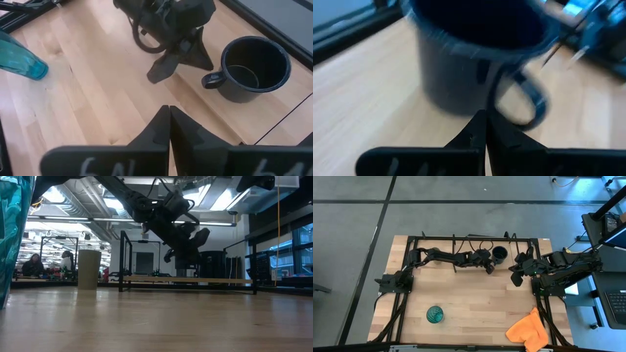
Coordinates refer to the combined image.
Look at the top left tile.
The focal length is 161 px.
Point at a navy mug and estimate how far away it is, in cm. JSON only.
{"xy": [254, 68], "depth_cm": 32.8}
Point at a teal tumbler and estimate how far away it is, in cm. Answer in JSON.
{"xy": [22, 62], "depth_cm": 39.9}
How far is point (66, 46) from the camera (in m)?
0.50
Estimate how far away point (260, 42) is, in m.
0.28
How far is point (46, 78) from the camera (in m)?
0.47
